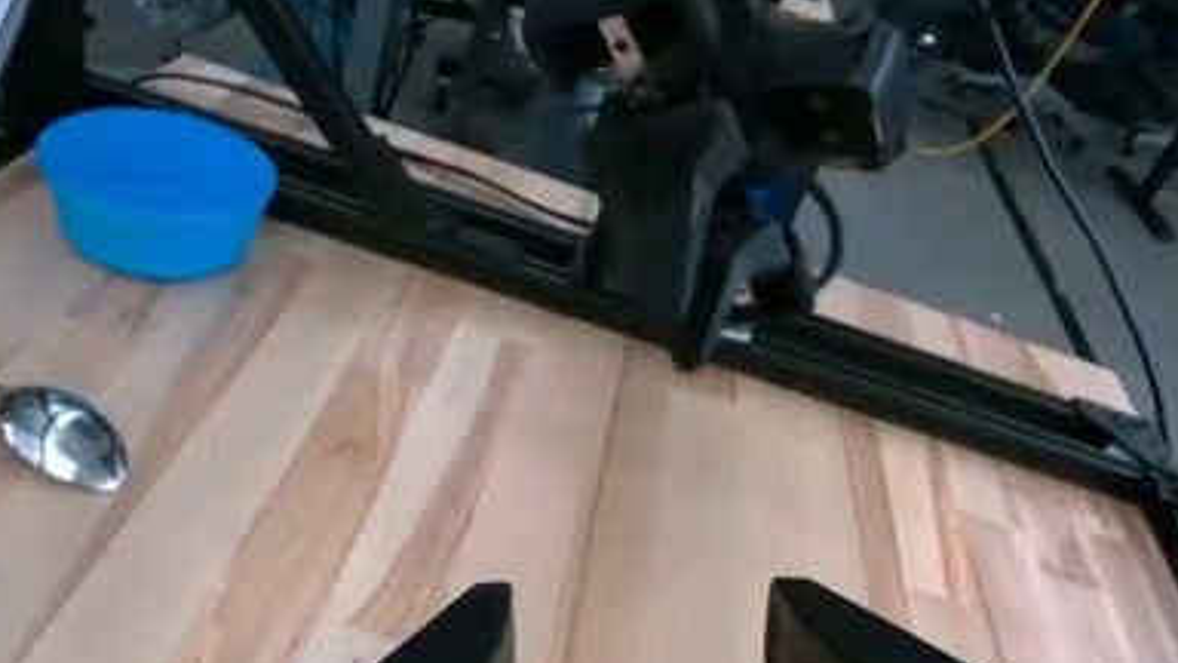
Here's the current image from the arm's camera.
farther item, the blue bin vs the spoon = The blue bin
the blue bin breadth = 104 millimeters
